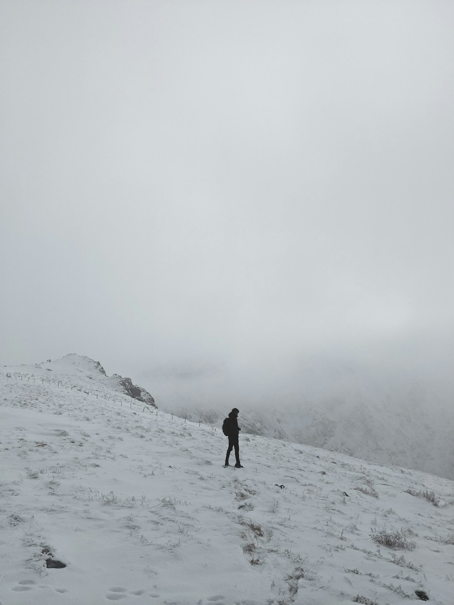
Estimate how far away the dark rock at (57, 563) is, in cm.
558.6
